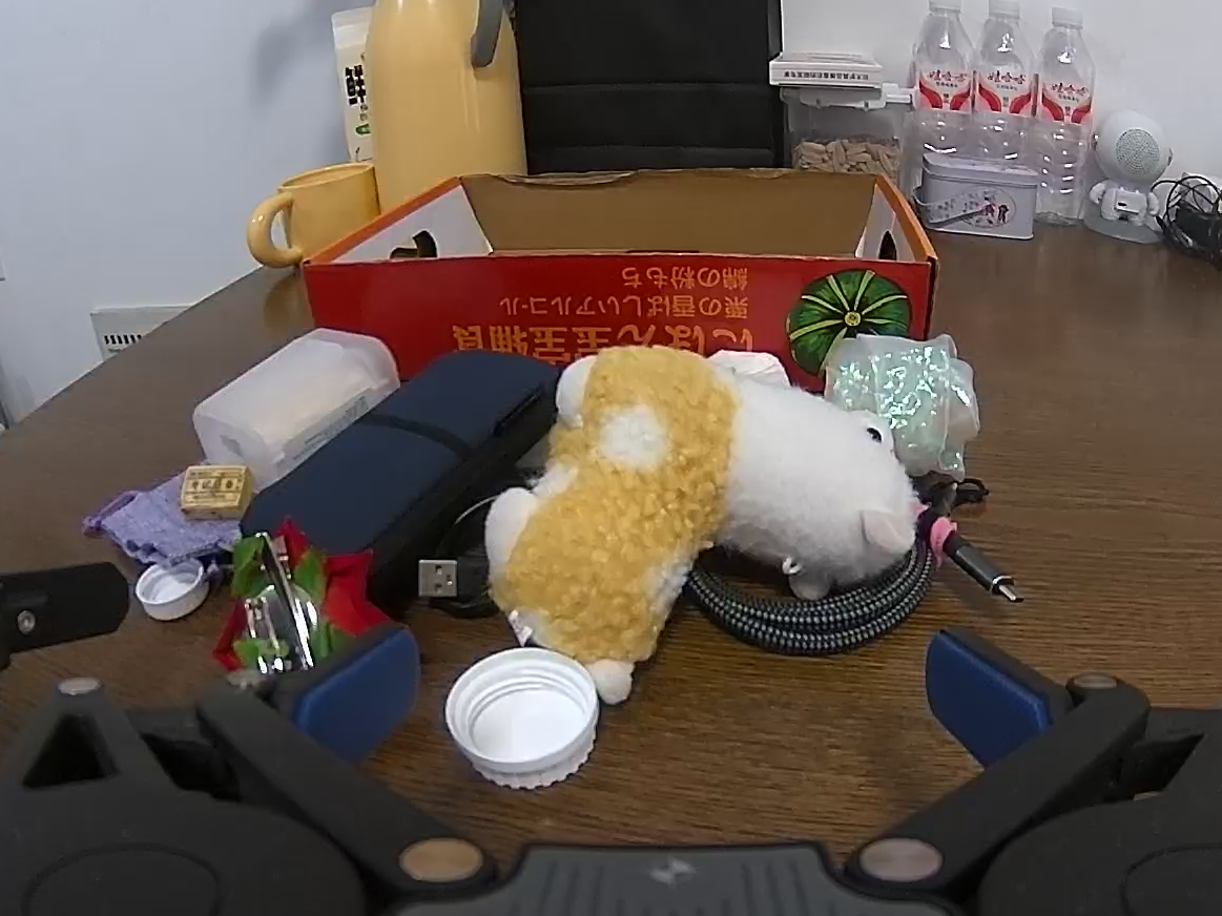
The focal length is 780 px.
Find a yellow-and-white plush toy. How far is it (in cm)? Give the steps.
Position in the image: (676, 454)
Endpoints: (490, 584), (842, 410)
Apparent span = √((842 − 490)² + (584 − 410)²) = 393 px
Physical span ≈ 12.1 cm
Distance = focal length × physical span / apparent span = 780 × 12.1 / 393 = 24.0 cm
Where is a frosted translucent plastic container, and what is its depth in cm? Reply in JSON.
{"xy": [285, 407], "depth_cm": 31.1}
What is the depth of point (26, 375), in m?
1.293
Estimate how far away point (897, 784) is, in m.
0.189
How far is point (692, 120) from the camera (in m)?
0.686
